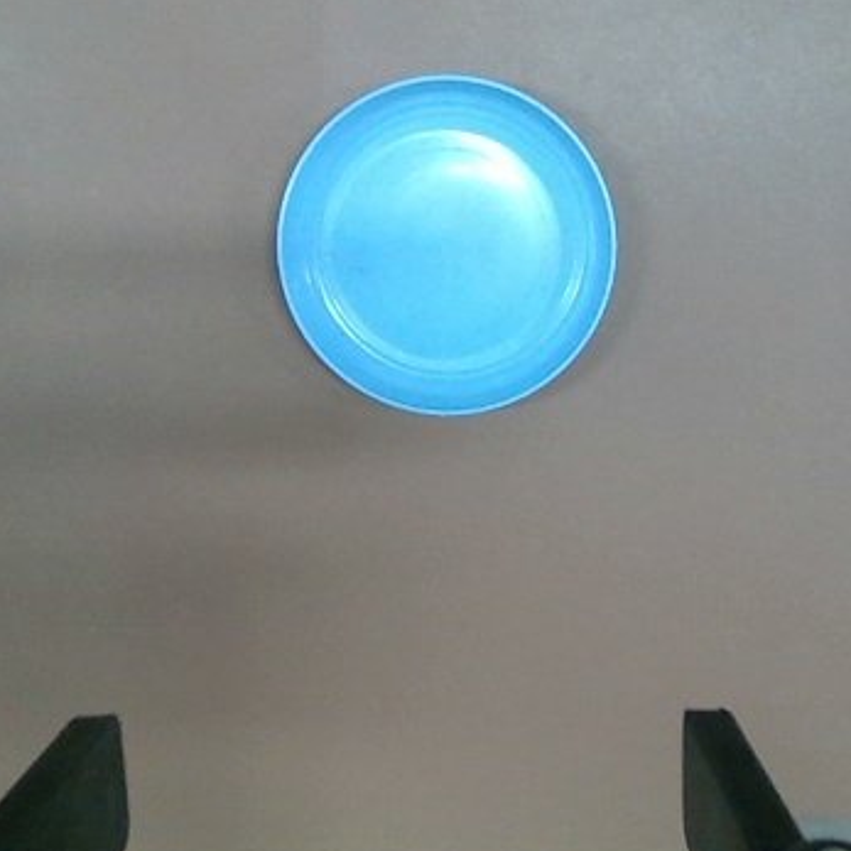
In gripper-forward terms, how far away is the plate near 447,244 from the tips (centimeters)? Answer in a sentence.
Moving straight along its axis, the tool tip reaches the level of the plate near 447,244 after 41.4 centimeters.
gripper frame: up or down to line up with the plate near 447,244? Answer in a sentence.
To aim directly at the plate near 447,244, the end effector must shift, in its own frame, up.
